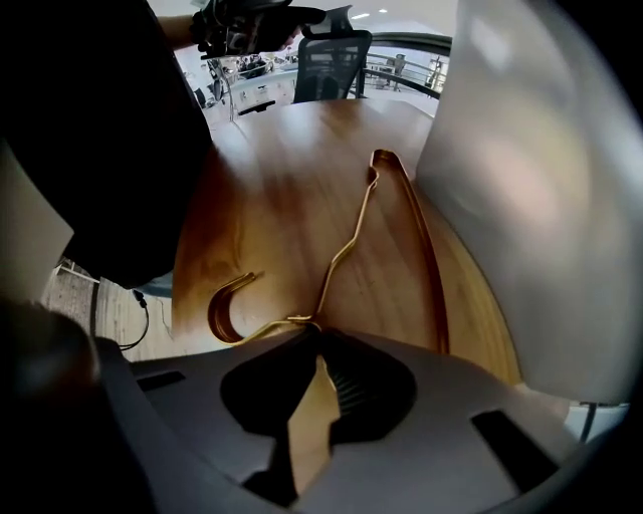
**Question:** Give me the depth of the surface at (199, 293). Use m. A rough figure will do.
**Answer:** 0.12

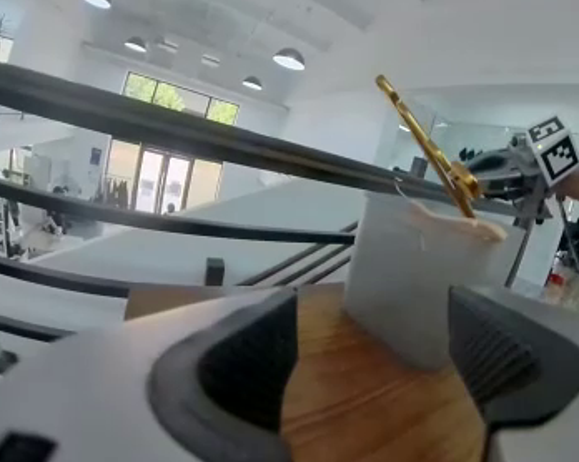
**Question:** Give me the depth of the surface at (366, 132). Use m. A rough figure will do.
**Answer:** 3.58

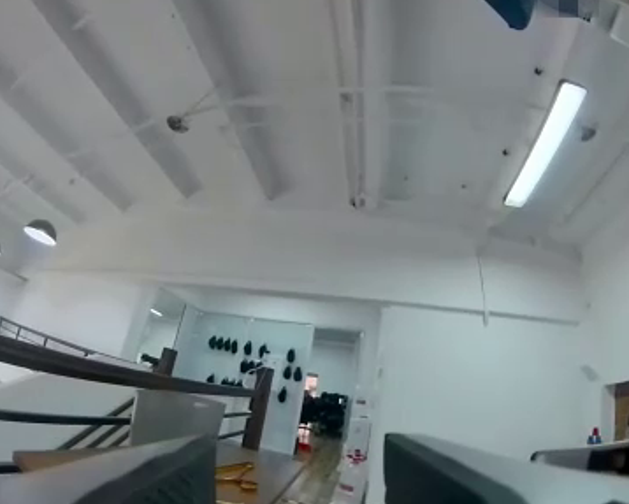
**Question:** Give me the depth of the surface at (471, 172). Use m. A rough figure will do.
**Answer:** 2.66

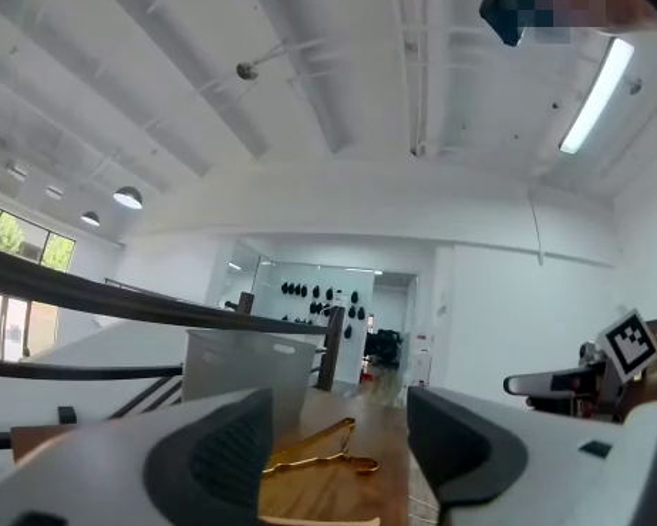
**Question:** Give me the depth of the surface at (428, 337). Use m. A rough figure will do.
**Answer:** 2.82

